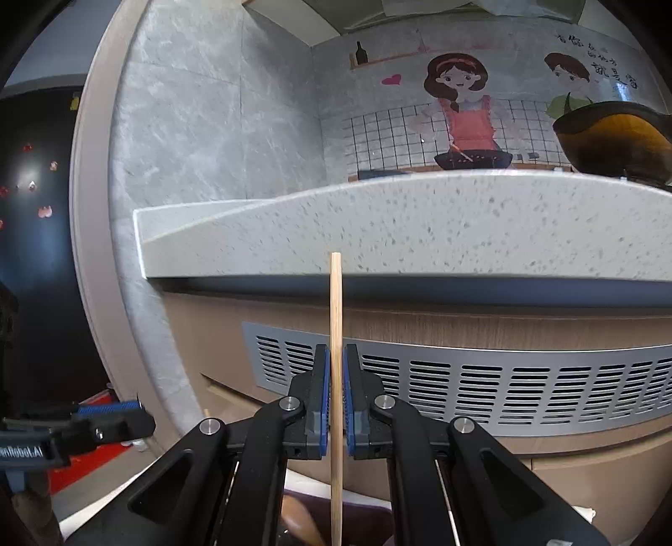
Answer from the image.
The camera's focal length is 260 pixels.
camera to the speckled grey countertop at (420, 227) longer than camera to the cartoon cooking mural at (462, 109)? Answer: nope
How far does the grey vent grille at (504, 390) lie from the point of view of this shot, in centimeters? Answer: 14.5cm
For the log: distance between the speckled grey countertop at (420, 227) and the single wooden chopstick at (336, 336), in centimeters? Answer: 7.1cm
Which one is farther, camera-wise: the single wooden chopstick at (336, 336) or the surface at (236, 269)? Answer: the surface at (236, 269)
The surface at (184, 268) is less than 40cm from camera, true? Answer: yep
